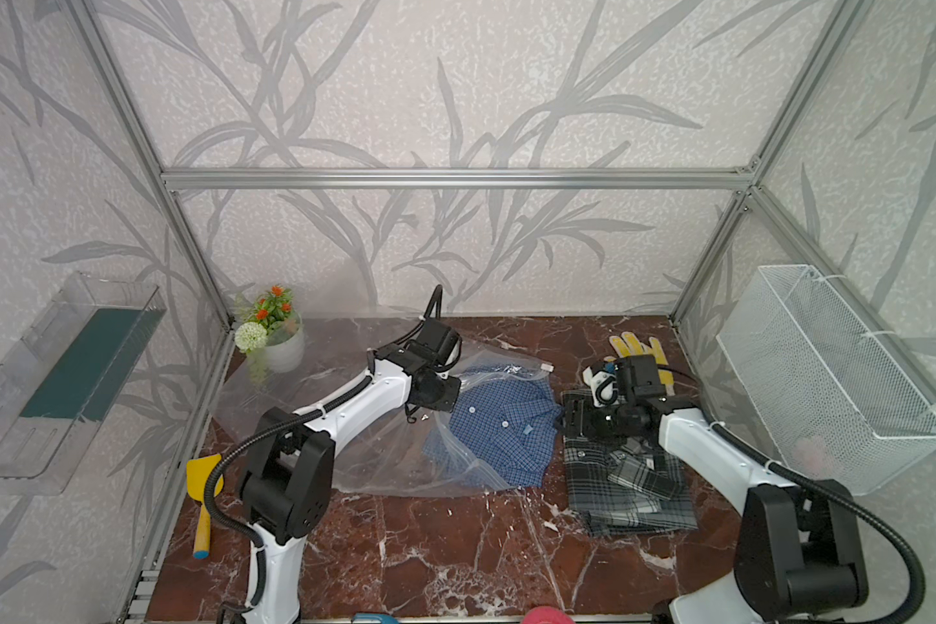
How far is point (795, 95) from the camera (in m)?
0.83
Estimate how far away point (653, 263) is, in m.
1.15
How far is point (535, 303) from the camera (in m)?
1.25
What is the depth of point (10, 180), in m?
0.65
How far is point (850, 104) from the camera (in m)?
0.77
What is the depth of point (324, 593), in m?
0.81
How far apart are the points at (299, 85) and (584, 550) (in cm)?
97.8
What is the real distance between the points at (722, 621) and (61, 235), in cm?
105.6
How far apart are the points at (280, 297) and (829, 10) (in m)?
1.08
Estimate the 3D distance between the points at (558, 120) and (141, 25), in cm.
72.5
